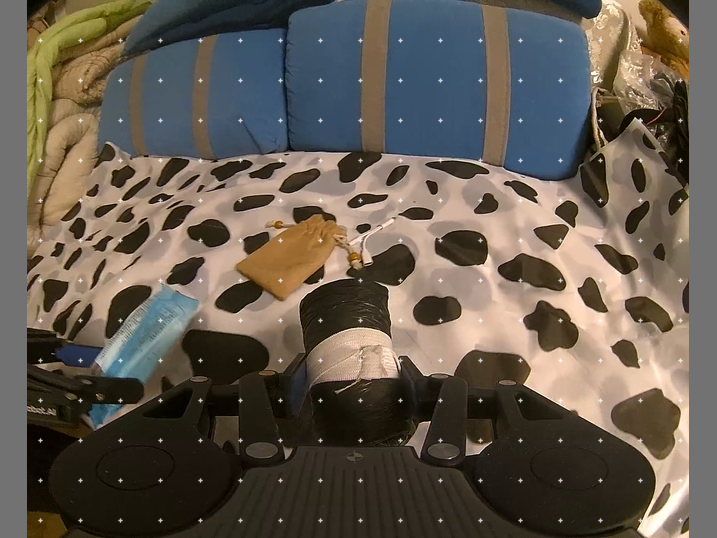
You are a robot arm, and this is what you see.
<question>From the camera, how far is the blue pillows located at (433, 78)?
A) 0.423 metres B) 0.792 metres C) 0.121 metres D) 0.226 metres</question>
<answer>A</answer>
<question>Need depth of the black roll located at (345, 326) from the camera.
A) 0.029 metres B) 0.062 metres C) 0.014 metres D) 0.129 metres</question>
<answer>D</answer>
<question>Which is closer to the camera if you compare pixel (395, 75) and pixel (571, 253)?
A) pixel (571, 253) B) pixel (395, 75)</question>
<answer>A</answer>
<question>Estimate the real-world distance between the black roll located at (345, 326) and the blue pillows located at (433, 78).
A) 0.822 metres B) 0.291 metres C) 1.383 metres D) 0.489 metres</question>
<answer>D</answer>
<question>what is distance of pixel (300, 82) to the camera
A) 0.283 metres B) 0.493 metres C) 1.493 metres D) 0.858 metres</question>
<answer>B</answer>
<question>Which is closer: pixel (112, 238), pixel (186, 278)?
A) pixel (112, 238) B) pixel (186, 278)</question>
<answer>B</answer>
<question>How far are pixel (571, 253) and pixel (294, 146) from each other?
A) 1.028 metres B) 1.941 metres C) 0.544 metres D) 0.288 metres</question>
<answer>C</answer>
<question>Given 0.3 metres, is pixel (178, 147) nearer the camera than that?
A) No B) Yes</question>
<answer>A</answer>
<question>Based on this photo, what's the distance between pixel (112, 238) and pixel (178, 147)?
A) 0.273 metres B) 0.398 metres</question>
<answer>A</answer>
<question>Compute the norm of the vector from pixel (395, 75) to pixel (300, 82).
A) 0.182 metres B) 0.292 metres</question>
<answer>A</answer>
